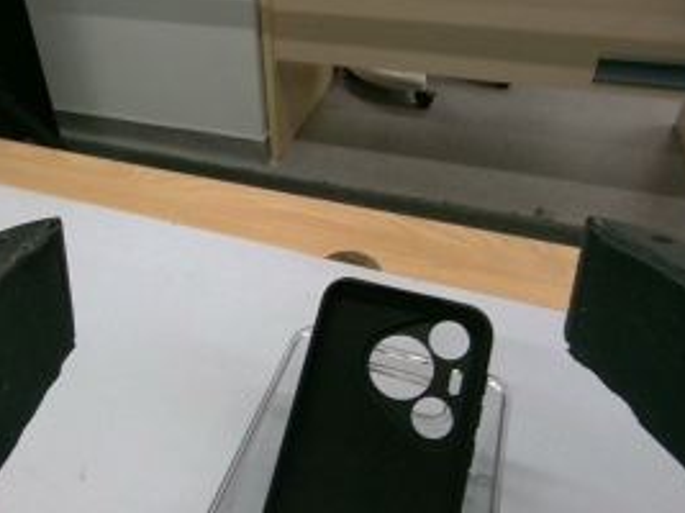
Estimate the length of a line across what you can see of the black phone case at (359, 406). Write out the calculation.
Physical size ≈ 7.7 cm
Opposite edges: (295, 392), (473, 432)
Apparent size = √((473 - 295)² + (432 - 392)²) = 182 px
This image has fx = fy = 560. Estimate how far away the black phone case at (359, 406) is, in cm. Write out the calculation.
Depth = focal length × physical size / apparent size = 560 × 7.7 / 182 = 23.7 cm
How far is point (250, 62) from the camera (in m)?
1.537
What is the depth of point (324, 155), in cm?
175.4
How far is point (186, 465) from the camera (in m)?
0.297
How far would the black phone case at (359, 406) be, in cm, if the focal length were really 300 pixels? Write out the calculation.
Depth = focal length × physical size / apparent size = 300 × 7.7 / 182 = 12.7 cm
